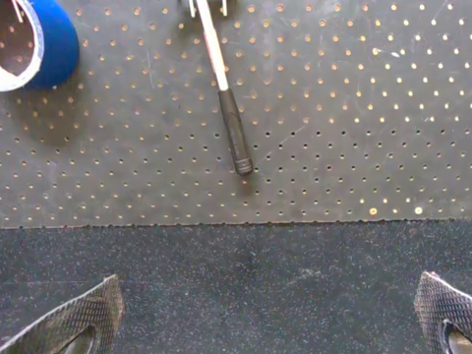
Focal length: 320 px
<question>Whether the tape roll is to the gripper's right. Answer in JSON.</question>
<answer>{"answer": false}</answer>
<question>Is the gripper going to be short of the tape roll even after moving 10 centimetres in the direction it points? Answer in JSON.</question>
<answer>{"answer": true}</answer>
<question>Compute the up-down displacement of the tape roll from the gripper's pointing axis in the gripper's own frame. (in cm) No need to be exact. Answer in JSON. Use signs: + is down.</question>
<answer>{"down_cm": -4}</answer>
